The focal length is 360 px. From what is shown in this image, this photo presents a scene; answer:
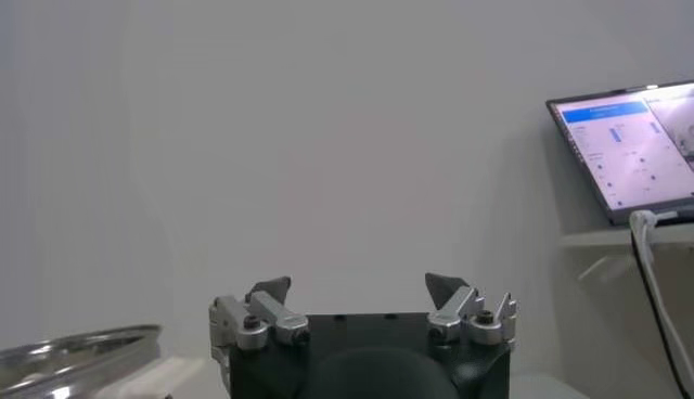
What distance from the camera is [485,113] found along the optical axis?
0.651 meters

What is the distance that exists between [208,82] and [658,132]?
0.791 metres

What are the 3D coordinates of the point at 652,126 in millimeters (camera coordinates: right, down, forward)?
(518, -136, 605)

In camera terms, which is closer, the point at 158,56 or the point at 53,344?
the point at 53,344

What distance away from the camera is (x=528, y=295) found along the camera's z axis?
2.008ft

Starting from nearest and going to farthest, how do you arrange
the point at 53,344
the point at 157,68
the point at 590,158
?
1. the point at 53,344
2. the point at 590,158
3. the point at 157,68

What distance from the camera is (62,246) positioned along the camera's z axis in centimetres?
62.2

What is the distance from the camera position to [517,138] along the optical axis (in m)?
0.646

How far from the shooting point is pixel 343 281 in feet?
2.027

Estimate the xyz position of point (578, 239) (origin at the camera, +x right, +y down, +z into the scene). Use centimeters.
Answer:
(35.6, 5.2, 55.1)

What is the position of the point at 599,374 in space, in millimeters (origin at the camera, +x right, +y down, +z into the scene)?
(417, 282, 591)

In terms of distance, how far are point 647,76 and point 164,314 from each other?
97.5 cm

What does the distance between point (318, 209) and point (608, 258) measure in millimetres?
456

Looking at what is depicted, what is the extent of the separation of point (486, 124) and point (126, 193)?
66.3 centimetres

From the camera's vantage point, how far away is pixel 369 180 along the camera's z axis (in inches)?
24.99

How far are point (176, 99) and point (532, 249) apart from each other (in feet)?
2.279

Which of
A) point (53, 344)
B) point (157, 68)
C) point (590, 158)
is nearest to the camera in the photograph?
point (53, 344)

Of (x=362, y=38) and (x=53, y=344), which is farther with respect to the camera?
(x=362, y=38)

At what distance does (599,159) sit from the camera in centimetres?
57.9

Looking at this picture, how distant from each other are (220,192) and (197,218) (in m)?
0.061

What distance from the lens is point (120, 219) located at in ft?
2.072

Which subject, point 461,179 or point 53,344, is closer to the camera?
point 53,344

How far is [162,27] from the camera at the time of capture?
66.2 centimetres
